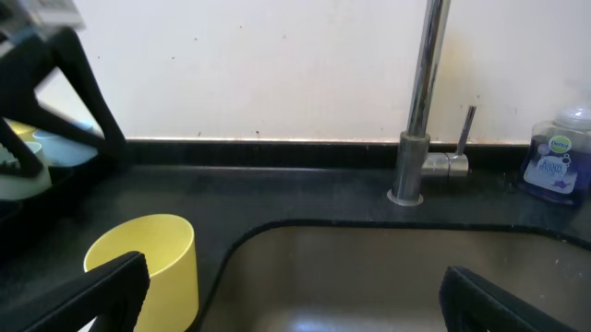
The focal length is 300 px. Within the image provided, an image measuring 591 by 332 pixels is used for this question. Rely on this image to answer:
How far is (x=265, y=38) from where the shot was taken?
44.3cm

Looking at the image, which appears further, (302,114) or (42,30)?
(302,114)

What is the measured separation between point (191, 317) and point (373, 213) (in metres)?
0.240

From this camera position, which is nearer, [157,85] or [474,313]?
[474,313]

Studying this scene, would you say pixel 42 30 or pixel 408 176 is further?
pixel 408 176

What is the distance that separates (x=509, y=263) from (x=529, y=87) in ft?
0.924

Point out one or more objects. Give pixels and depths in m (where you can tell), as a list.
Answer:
- yellow cup [148, 258]
- soap bottle [559, 152]: 0.385 m

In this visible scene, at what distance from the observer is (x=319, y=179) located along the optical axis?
18.28 inches

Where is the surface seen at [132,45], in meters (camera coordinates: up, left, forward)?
(0.190, 0.249, 0.463)

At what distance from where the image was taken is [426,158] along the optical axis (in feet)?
1.268

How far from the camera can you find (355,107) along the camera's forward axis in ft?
1.565

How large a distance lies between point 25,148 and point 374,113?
0.425 m

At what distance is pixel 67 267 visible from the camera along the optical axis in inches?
12.57

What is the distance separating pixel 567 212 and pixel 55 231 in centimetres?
63.8

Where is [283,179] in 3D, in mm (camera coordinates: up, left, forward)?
(-16, 16, 468)

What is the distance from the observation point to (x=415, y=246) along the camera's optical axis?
34.1cm

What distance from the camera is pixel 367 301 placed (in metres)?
0.282

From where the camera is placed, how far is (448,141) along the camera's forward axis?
0.485m
